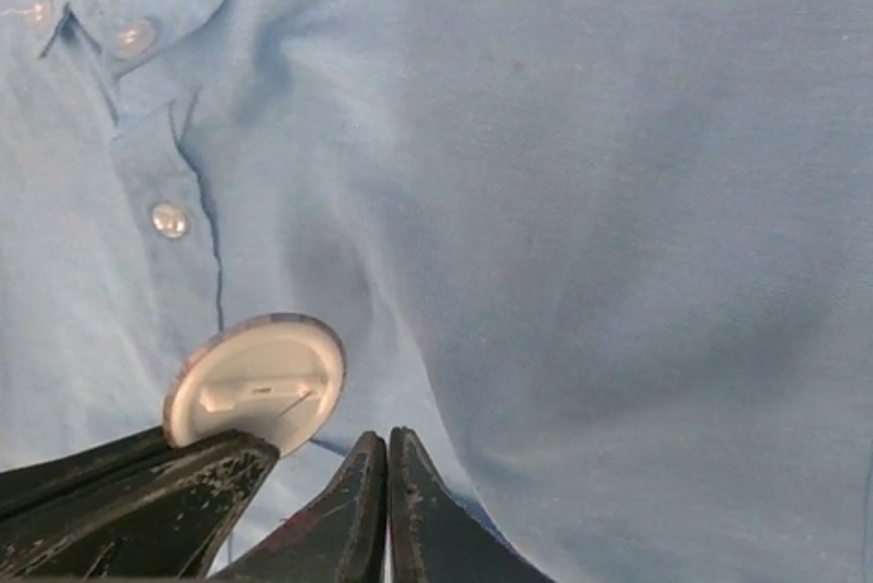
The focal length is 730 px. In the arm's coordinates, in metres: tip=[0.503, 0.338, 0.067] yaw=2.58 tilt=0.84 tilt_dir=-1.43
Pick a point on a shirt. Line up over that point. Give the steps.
Shirt: at (622, 173)
Where the gripper would land: (473, 395)
Offset right in the picture ≈ 0.034 m
Offset up in the picture ≈ 0.053 m
Picture right, in the arm's axes = (cos(yaw), sin(yaw)) = (cos(2.58), sin(2.58)) = (-0.846, 0.533)
Picture up, in the arm's axes = (-sin(yaw), cos(yaw)) = (-0.533, -0.846)
Move = offset right × picture right + offset up × picture up = 0.034 × (-0.846, 0.533) + 0.053 × (-0.533, -0.846) = (-0.057, -0.027) m
New position = tip + move = (0.503, 0.338) + (-0.057, -0.027) = (0.446, 0.311) m
Distance to move = √((-0.057)² + (-0.027)²) = 0.063 m
Lined up before moving (within 0.02 m)? 0.063 ≥ 0.02, so no
